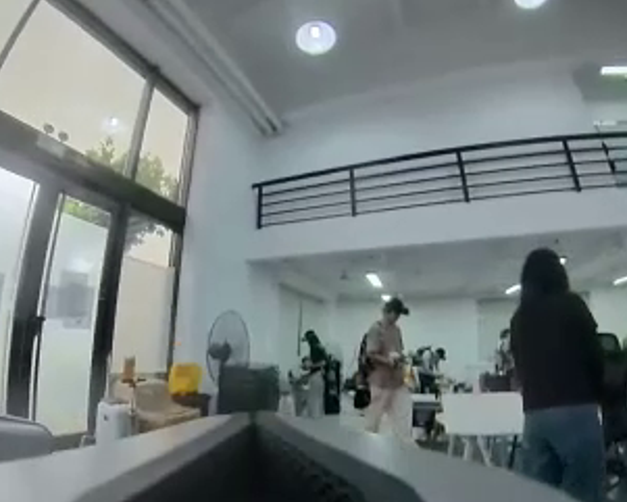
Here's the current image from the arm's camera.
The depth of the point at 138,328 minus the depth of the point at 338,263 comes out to -2.00 m.
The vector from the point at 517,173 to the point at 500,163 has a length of 0.26 m.
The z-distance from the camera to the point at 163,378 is 3.44 m.
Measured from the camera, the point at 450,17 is 4.47 m away.
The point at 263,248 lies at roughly 4.84 m from the camera.
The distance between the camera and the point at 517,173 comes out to 4.03 m.
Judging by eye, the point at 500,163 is 4.13 m from the camera.
